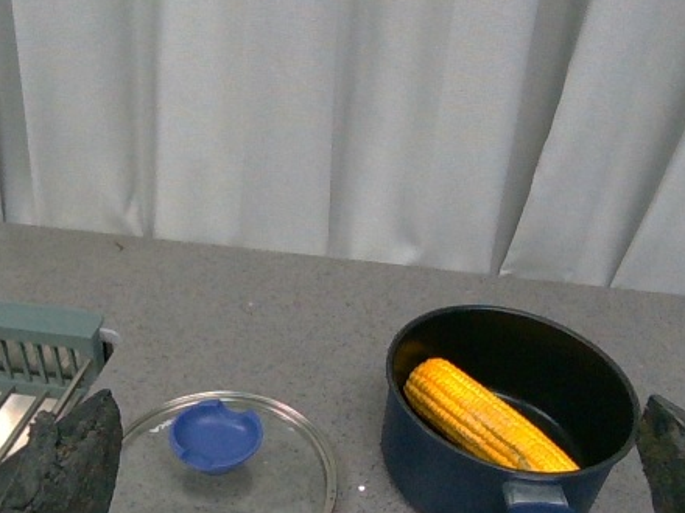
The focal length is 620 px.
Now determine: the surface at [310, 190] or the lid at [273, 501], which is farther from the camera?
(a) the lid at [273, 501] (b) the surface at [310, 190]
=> (b) the surface at [310, 190]
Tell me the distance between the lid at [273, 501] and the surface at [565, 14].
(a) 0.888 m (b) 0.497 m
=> (b) 0.497 m
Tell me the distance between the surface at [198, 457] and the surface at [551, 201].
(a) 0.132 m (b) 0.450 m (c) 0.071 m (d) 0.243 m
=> (b) 0.450 m
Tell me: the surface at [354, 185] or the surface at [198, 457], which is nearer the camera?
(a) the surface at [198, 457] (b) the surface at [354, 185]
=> (a) the surface at [198, 457]
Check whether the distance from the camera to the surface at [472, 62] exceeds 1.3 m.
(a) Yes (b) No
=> (b) No
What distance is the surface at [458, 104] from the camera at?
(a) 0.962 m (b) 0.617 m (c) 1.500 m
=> (b) 0.617 m
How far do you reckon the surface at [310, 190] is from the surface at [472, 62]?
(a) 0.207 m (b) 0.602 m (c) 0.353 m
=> (a) 0.207 m
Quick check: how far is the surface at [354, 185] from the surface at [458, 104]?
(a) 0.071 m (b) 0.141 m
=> (b) 0.141 m
